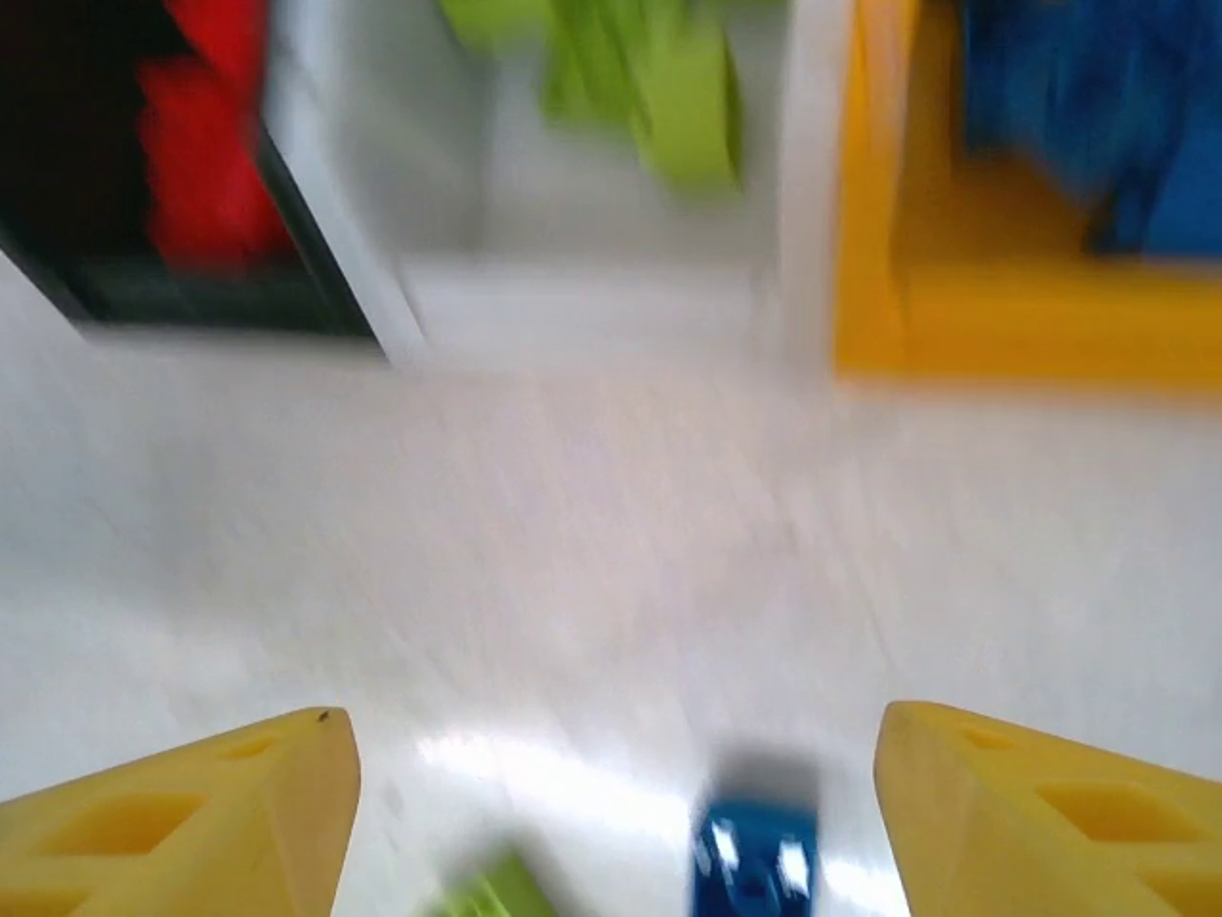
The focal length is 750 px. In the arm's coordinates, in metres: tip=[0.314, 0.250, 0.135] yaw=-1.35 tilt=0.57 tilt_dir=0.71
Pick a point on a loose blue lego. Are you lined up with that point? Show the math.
Loose blue lego: pixel (757, 862)
Spot straight below the gripper: (740, 598)
Error right in the image ≈ 0.005 m
Error up in the image ≈ -0.067 m
Image right, in the arm's axes = (cos(yaw), sin(yaw)) = (cos(-1.35), sin(-1.35)) = (0.219, -0.976)
Image up, in the arm's axes = (-sin(yaw), cos(yaw)) = (0.976, 0.219)
Move = error right × image right + error up × image up = 0.005 × (0.219, -0.976) + (-0.067) × (0.976, 0.219) = (-0.064, -0.020) m
New position = tip + move = (0.314, 0.250) + (-0.064, -0.020) = (0.250, 0.230) m
Distance to move = √((-0.064)² + (-0.020)²) = 0.067 m
Lined up (within 0.02 m)? 0.067 ≥ 0.02, so no
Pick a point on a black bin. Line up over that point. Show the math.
Black bin: pixel (115, 289)
Spot straight below the gripper: (740, 598)
Error right in the image ≈ -0.185 m
Error up in the image ≈ 0.095 m
Image right, in the arm's axes = (cos(yaw), sin(yaw)) = (cos(-1.35), sin(-1.35)) = (0.219, -0.976)
Image up, in the arm's axes = (-sin(yaw), cos(yaw)) = (0.976, 0.219)
Move = error right × image right + error up × image up = -0.185 × (0.219, -0.976) + 0.095 × (0.976, 0.219) = (0.052, 0.201) m
New position = tip + move = (0.314, 0.250) + (0.052, 0.201) = (0.366, 0.451) m
Distance to move = √(0.052² + 0.201²) = 0.208 m
Lined up before moving (within 0.02 m)? 0.208 ≥ 0.02, so no
